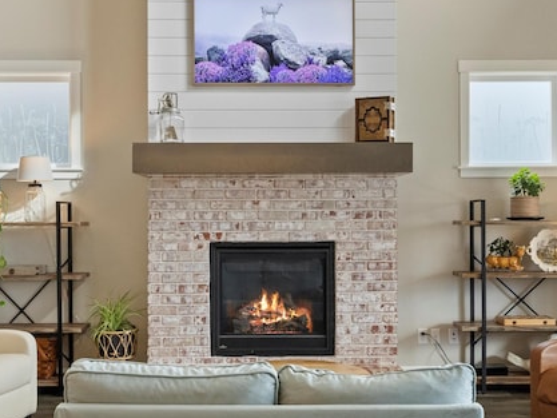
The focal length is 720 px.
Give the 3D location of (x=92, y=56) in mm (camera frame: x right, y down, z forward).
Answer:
(-1440, -1180, 5612)

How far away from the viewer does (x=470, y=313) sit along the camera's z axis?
5.58m

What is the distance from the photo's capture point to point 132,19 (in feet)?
18.4

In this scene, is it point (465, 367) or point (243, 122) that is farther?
point (243, 122)

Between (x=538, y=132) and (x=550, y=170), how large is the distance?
1.06ft

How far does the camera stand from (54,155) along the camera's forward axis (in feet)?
18.6

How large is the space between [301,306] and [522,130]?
2.27 meters

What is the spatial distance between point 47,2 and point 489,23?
3.44 meters

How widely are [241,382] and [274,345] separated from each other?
3036 millimetres

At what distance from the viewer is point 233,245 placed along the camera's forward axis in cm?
527

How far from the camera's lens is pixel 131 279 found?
561cm

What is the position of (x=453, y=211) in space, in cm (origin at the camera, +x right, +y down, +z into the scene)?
(137, 2, 568)

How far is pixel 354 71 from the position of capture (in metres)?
5.36

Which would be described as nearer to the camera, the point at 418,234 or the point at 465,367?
the point at 465,367

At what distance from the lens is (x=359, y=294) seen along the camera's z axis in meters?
5.26

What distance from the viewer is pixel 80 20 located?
18.4 feet

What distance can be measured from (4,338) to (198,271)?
139 cm

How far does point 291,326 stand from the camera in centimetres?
536

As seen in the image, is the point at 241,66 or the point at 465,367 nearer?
the point at 465,367

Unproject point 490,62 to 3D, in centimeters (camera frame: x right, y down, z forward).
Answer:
(166, -115, 568)

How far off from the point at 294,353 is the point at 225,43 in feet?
7.69
